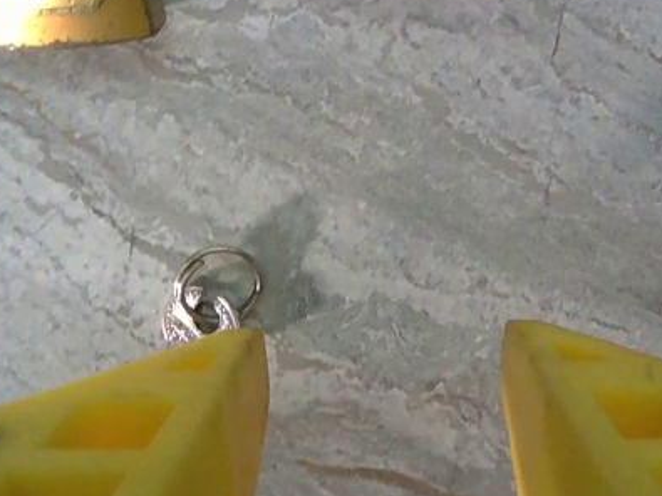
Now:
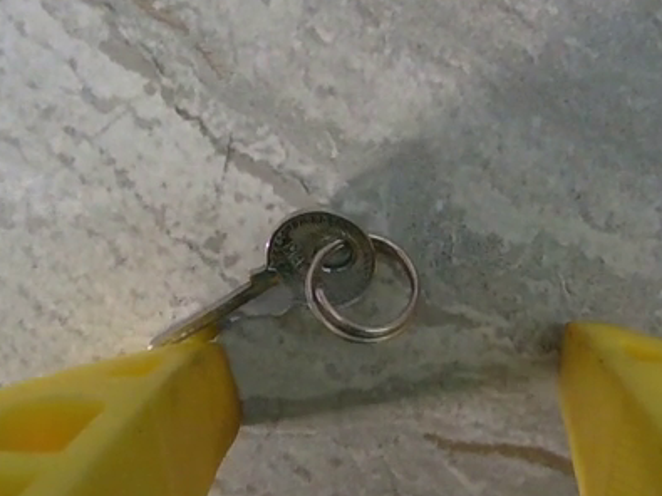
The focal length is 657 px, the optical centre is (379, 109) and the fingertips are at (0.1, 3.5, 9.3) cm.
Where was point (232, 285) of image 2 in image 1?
[139, 342]
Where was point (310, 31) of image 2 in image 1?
[187, 147]
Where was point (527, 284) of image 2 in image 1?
[367, 333]
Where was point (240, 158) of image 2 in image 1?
[141, 243]
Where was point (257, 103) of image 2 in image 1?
[151, 202]
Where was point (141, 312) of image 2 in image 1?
[72, 366]
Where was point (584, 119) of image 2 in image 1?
[399, 202]
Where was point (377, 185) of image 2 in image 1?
[244, 259]
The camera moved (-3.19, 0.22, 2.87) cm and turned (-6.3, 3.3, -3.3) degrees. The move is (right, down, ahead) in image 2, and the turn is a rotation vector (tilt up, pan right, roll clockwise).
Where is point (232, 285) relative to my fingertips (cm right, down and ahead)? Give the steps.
Match in image 1: (139, 342)
Lens distortion: small
Corrected for the turn = (139, 342) rotated by (6.3, -3.3, 3.3) degrees = (92, 253)
Shift in x = 92 − 232 = -140 px
Pixels from centre = 92 − 379 = -287 px
Depth = (focal length × move right − pixels from centre × move ahead) / shift = (657 × (-3.19) − (-287) × 2.87) / (-140) = (-2095.83 − (-823.69)) / (-140) = -1272.14 / (-140) = 9.1 cm
Right of the camera = (x − centre x) × depth / focal length = (232 − 379) × 9.1 / 657 = -2.0 cm
Down from the camera = (y − centre y) × depth / focal length = (285 − 109) × 9.1 / 657 = 2.4 cm
Offset = (right, down, depth) − fingertips = (-2.0, 2.4, 9.1) − (0.1, 3.5, 9.3) = (-2.1, -1.1, -0.2) cm
Between the fingers? maybe
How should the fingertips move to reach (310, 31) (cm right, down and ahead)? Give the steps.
Match in image 1: (187, 147)
Lens distortion: small
Corrected for the turn = (187, 147) rotated by (6.3, -3.3, 3.3) degrees = (145, 62)
Shift in x = 145 − 310 = -165 px
Pixels from centre = 145 − 379 = -234 px
Depth = (focal length × move right − pixels from centre × move ahead) / shift = (657 × (-3.19) − (-234) × 2.87) / (-165) = (-2095.83 − (-671.58)) / (-165) = -1424.25 / (-165) = 8.6 cm
Right of the camera = (x − centre x) × depth / focal length = (310 − 379) × 8.6 / 657 = -0.9 cm
Down from the camera = (y − centre y) × depth / focal length = (31 − 109) × 8.6 / 657 = -1.0 cm
Offset = (right, down, depth) − fingertips = (-0.9, -1.0, 8.6) − (0.1, 3.5, 9.3) = (-1.0, -4.5, -0.7) cm
Between the fingers? no
